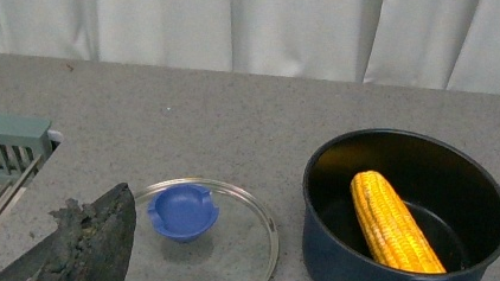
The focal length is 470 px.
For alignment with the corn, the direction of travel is right.
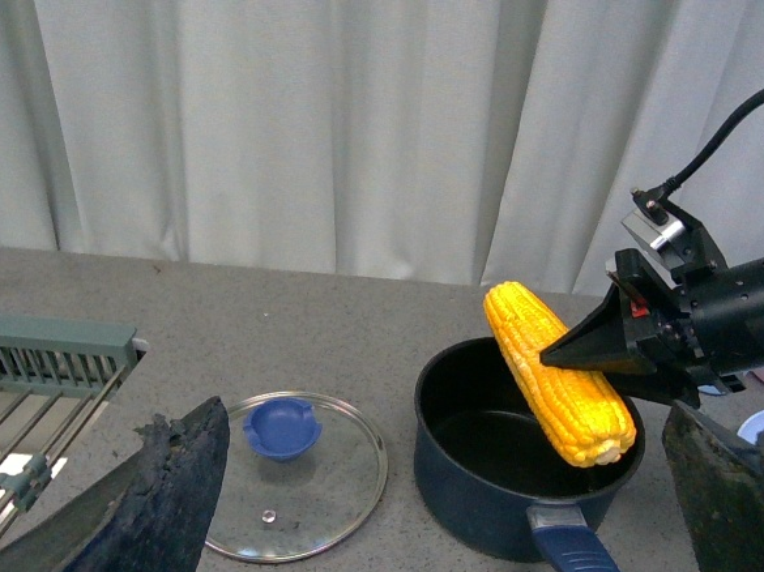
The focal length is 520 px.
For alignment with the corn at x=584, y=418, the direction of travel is right.
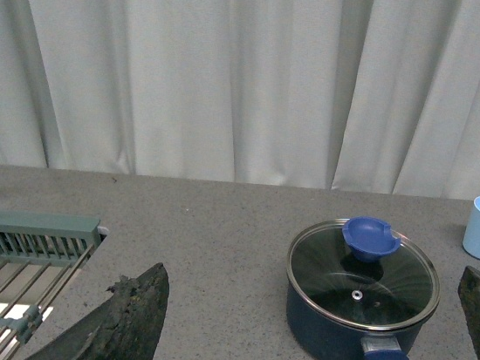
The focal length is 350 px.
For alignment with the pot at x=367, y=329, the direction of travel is right.
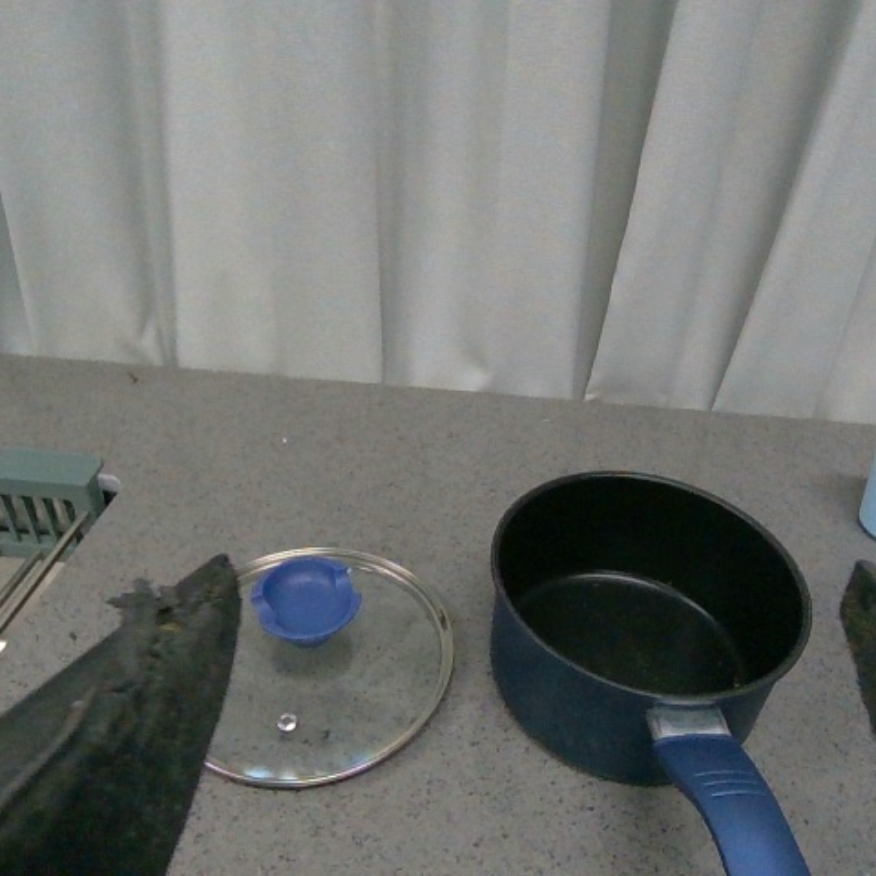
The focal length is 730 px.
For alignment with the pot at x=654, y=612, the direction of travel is right.
